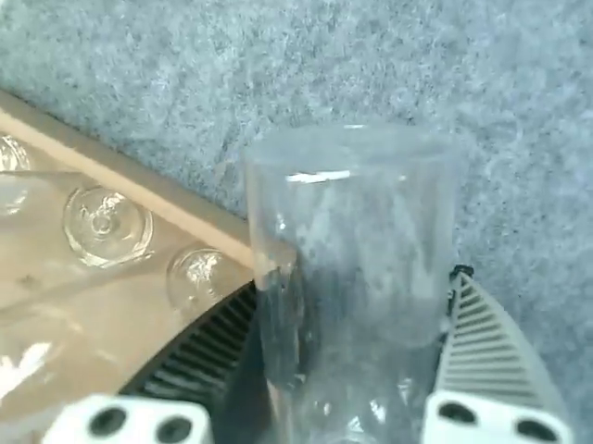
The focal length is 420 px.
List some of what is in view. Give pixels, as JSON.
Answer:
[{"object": "cardboard box", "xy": [139, 176]}, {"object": "clear plastic bottle", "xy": [351, 241]}]

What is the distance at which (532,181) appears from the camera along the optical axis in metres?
0.149

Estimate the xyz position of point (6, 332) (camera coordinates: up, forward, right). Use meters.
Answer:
(-0.047, 0.178, -0.124)

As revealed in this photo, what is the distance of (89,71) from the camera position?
0.162 m

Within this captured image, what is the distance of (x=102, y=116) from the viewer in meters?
0.164

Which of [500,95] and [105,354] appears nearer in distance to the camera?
[500,95]

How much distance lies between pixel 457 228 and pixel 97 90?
0.481 feet

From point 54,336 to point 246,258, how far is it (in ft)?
0.357

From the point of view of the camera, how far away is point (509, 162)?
0.149m

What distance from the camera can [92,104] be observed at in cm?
16.4

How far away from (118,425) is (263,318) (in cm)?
4.5

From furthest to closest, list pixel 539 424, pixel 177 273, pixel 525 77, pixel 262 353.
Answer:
pixel 177 273, pixel 525 77, pixel 262 353, pixel 539 424

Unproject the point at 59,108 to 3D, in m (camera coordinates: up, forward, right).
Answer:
(0.045, 0.166, -0.094)

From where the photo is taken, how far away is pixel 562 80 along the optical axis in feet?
0.471

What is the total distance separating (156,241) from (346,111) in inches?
3.50

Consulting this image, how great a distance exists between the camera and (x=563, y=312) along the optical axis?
0.154m

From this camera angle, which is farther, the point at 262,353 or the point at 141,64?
the point at 141,64

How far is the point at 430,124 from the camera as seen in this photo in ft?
0.492
